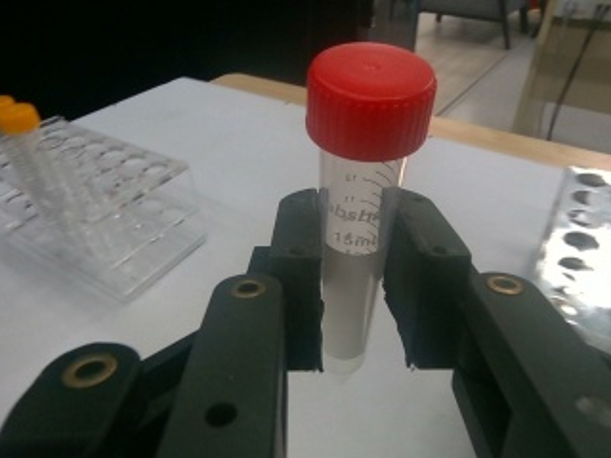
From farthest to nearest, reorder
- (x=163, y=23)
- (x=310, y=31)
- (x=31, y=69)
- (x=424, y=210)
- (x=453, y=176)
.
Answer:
1. (x=310, y=31)
2. (x=163, y=23)
3. (x=31, y=69)
4. (x=453, y=176)
5. (x=424, y=210)

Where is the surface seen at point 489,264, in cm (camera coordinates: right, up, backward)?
(13.7, -2.6, -30.2)

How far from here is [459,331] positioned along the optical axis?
0.261 feet

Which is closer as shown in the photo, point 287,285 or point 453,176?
point 287,285

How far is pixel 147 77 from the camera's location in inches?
39.38

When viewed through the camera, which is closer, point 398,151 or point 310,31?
point 398,151

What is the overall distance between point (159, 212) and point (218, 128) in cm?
20.9

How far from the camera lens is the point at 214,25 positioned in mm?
1127

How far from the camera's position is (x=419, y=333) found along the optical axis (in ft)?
0.268

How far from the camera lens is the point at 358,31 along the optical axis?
4.832ft

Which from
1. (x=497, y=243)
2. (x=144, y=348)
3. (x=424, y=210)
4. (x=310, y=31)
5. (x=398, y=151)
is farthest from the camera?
(x=310, y=31)

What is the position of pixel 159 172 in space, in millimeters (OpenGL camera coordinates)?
(-99, 38, -286)

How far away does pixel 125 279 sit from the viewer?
30.0cm

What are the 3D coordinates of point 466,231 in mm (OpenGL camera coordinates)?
(131, -2, -332)

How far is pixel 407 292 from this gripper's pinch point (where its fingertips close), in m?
0.030

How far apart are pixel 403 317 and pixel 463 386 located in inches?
0.67

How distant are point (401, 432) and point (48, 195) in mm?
257

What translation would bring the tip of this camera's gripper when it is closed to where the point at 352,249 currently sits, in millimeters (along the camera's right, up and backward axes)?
(-4, 2, 26)

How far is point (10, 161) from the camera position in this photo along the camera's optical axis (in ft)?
0.927

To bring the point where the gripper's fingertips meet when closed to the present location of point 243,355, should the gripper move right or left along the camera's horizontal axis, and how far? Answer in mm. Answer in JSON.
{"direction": "left", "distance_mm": 22}

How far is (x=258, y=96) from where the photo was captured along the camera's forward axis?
22.73 inches

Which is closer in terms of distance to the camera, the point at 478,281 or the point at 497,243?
the point at 478,281

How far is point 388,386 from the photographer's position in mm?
232

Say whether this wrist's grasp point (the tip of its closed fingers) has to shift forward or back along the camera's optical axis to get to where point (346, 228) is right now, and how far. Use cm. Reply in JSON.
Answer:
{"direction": "back", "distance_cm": 2.9}

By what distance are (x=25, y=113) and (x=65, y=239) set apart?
0.326 ft

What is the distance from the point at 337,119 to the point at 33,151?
0.259m

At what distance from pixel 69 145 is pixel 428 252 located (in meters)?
0.330
